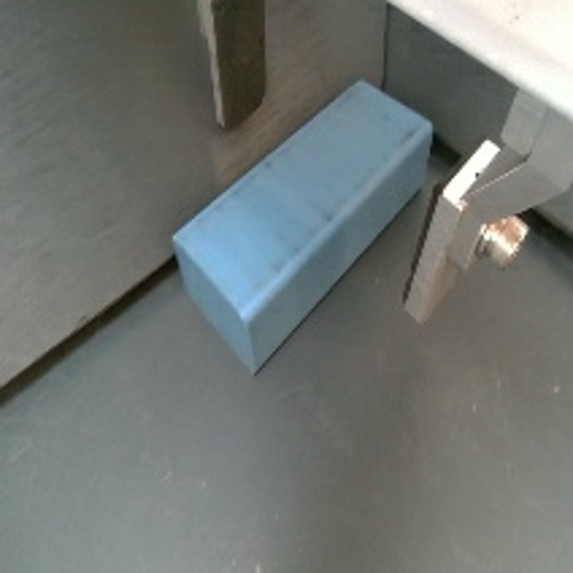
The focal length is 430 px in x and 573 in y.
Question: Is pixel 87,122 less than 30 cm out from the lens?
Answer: Yes.

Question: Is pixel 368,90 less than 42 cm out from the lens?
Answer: Yes.

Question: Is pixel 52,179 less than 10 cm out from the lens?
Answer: No.

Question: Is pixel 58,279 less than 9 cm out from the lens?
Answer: No.

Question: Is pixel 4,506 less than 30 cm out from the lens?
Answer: Yes.

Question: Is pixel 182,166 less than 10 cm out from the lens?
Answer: No.

